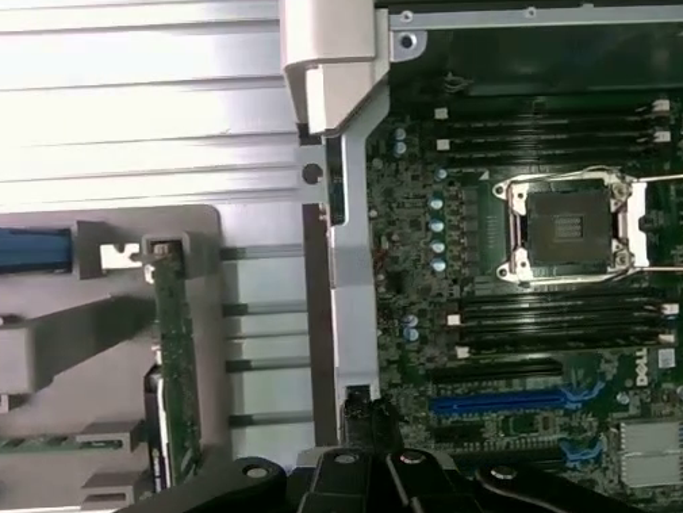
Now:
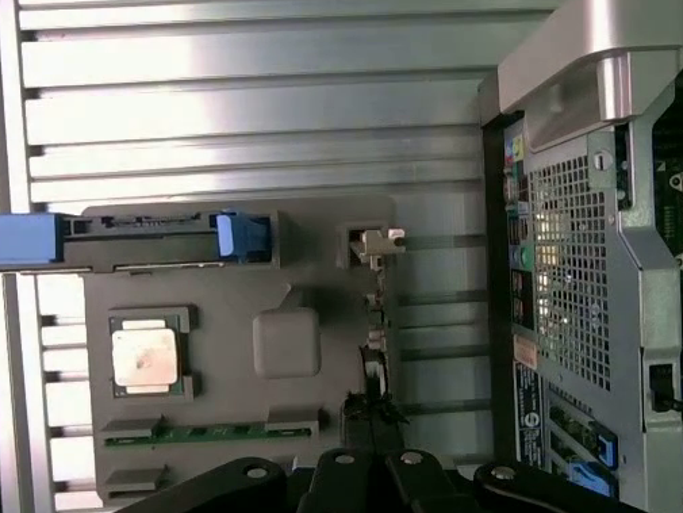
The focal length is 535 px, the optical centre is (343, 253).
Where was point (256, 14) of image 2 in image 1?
[78, 22]
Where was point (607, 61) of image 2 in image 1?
[308, 73]
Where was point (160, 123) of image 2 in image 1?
out of view
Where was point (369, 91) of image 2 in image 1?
[193, 99]
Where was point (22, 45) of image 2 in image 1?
out of view
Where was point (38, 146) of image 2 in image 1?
out of view
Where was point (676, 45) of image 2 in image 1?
[369, 57]
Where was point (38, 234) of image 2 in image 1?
out of view
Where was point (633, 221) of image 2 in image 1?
[344, 235]
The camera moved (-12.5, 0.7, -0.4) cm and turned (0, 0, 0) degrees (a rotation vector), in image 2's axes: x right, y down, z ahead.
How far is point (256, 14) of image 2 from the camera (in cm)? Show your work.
In image 1: (78, 22)
Lens distortion: small
Without the rotation = (78, 22) rotated by (0, 0, 0) degrees = (78, 22)
Shift in x = 78 − 256 = -178 px
Pixels from centre = 78 − 343 = -265 px
Depth = (focal length × move right − pixels from centre × move ahead) ÷ shift = (535 × (-12.5) − (-265) × (-0.4)) ÷ (-178) = (-6687.5 − 106) ÷ (-178) = -6793.5 ÷ (-178) = 38.2 cm
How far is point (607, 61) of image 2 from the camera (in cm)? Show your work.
In image 1: (308, 73)
Lens distortion: small
Without the rotation = (308, 73) rotated by (0, 0, 0) degrees = (308, 73)
Shift in x = 308 − 607 = -299 px
Pixels from centre = 308 − 343 = -35 px
Depth = (focal length × move right − pixels from centre × move ahead) ÷ shift = (535 × (-12.5) − (-35) × (-0.4)) ÷ (-299) = (-6687.5 − 14) ÷ (-299) = -6701.5 ÷ (-299) = 22.4 cm
